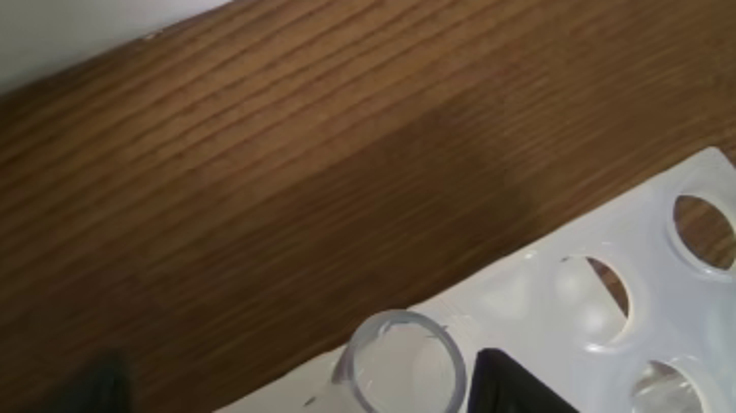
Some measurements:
Input: Is the separation between the spot at pixel (145, 129) and the camera under 100 mm? (Y/N)
Output: N
Input: I'd like to know how much farther the spot at pixel (665, 45) is than the spot at pixel (35, 192) from where the camera is.
Output: Close to 67 mm.
Input: The spot at pixel (533, 196) is how far from the camera?
Output: Estimated at 248 mm.
Input: which is nearer, the spot at pixel (432, 318) or the spot at pixel (230, 68)
Output: The spot at pixel (432, 318) sits closer.
Input: Camera distance of the spot at pixel (360, 237)?
Output: 227 mm from the camera.
